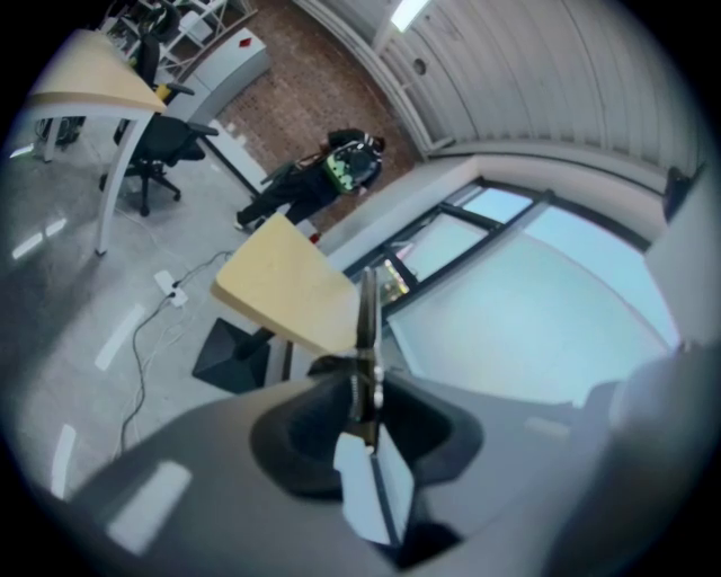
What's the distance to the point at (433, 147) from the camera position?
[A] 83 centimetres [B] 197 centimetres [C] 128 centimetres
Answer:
B
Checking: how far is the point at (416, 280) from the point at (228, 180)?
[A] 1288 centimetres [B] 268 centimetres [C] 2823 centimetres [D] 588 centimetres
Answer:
B
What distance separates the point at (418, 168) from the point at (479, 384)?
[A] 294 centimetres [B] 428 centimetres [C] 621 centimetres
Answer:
A
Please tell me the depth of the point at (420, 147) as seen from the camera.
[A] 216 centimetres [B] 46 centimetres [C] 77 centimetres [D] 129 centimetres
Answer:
A
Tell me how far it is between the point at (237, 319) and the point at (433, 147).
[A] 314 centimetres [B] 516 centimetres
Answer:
A
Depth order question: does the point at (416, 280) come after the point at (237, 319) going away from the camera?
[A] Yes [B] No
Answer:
A
